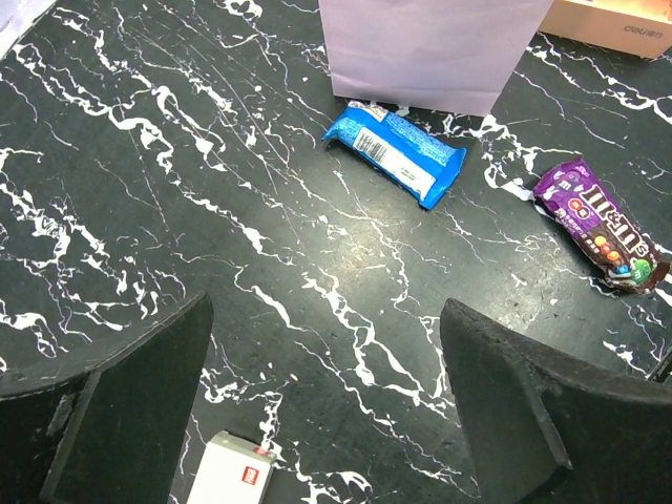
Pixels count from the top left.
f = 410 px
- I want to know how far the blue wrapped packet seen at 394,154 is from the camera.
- Around 36.6 cm.
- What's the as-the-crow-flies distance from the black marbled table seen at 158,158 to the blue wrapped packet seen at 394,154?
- Around 23.6 cm.
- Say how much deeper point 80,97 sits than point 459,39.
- Around 14.8 cm.
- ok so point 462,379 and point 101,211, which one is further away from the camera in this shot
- Point 101,211.
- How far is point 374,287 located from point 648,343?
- Around 23.8 cm.
